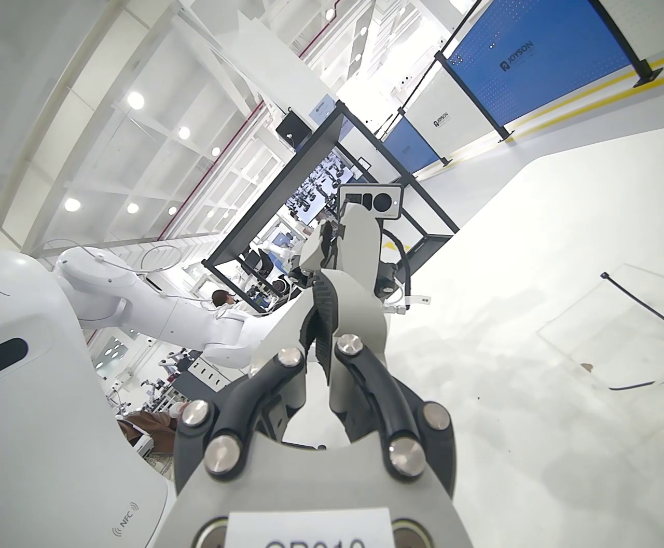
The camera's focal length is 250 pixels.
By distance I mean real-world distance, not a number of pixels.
I'd like to know the distance between the point at (x=142, y=313) and the point at (x=446, y=163). -> about 3.97 m
Give me the depth of the point at (x=333, y=51). -> about 4.28 m
The point at (x=293, y=205) is how far from the camera? -> about 4.14 m
